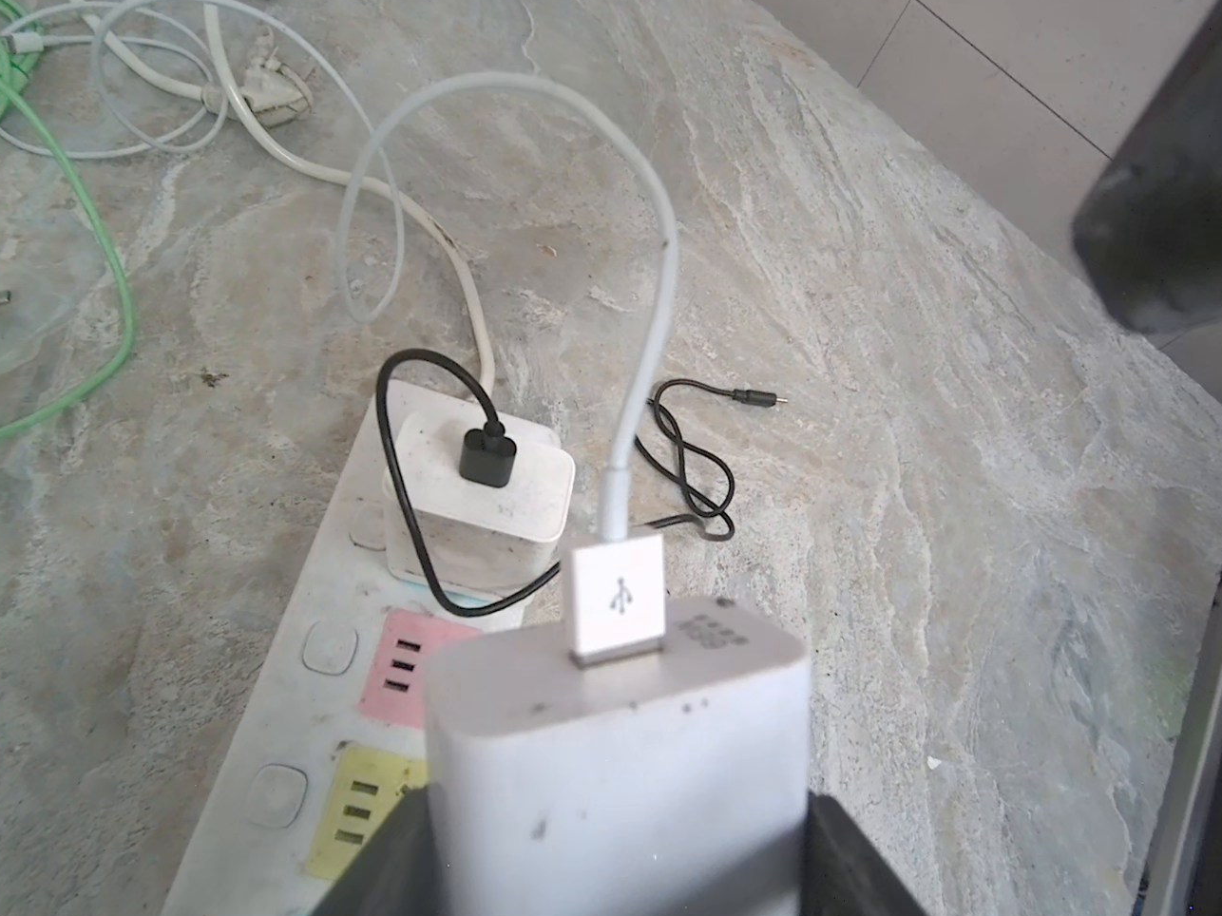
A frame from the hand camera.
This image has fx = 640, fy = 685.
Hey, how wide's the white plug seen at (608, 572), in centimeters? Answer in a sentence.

Width-wise, the white plug seen at (608, 572) comes in at 1.3 cm.

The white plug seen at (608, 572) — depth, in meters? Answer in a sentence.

In camera coordinates, the white plug seen at (608, 572) has a depth of 0.080 m.

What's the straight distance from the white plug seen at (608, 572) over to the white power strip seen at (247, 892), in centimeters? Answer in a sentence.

The vector from the white plug seen at (608, 572) to the white power strip seen at (247, 892) has a length of 17.3 cm.

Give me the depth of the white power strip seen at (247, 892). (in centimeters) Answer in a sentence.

From the lens, the white power strip seen at (247, 892) is about 17.7 cm away.

